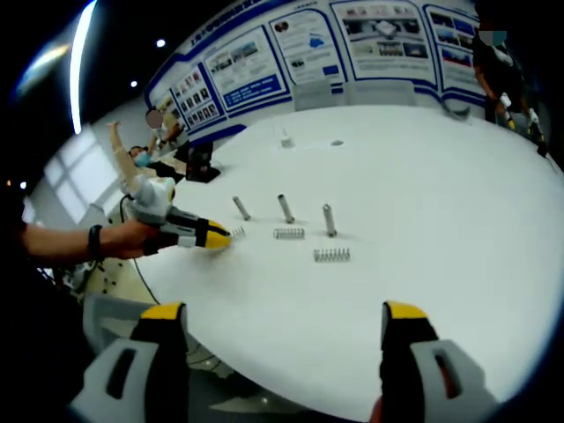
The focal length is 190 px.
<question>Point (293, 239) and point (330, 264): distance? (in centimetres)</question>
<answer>Approximately 8.1 centimetres.</answer>
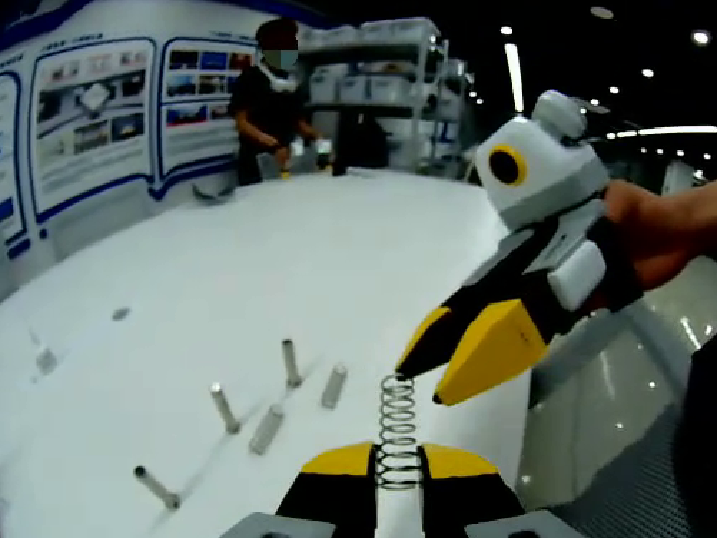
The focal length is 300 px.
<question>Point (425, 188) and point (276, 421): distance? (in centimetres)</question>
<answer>Approximately 125.7 centimetres.</answer>
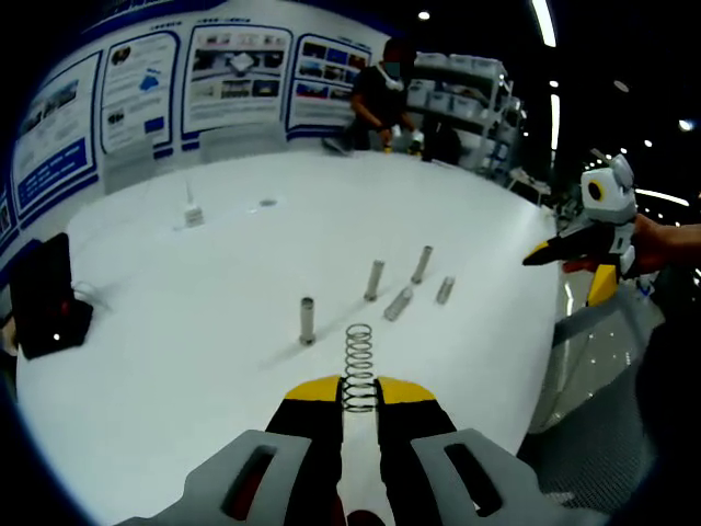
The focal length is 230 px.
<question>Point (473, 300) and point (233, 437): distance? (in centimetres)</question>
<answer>Approximately 34.6 centimetres.</answer>
